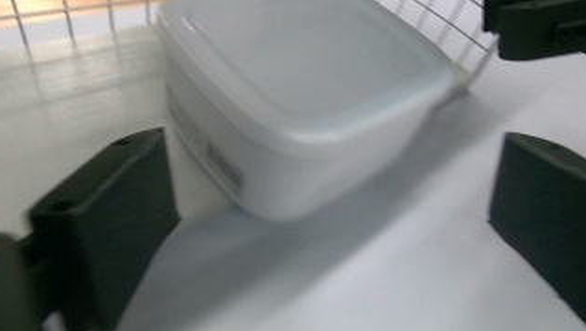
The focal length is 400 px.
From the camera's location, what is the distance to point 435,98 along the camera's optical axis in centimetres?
18.0

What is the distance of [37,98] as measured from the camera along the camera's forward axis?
8.36 inches

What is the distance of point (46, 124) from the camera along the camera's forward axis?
0.203 m

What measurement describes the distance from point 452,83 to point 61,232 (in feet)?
0.571

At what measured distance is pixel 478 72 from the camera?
32.7 centimetres

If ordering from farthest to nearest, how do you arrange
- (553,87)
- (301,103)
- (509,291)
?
1. (553,87)
2. (509,291)
3. (301,103)

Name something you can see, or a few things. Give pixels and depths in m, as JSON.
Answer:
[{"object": "white lidded plastic container", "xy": [303, 79], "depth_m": 0.164}]

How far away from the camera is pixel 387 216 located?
0.230 m

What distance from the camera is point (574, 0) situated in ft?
0.498

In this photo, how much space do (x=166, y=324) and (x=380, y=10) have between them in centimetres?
19.3

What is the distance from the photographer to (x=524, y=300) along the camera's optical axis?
0.691ft

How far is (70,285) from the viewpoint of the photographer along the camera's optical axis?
0.070 meters

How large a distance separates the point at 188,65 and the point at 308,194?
7.4 centimetres

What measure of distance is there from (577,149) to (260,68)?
29.0 cm

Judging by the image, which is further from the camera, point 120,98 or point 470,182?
point 470,182

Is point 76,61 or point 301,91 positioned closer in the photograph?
point 301,91

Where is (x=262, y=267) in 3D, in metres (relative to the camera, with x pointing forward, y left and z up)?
(0.193, 0.014, -0.049)

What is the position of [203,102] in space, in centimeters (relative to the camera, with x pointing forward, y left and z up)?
(16.5, 3.7, 2.6)
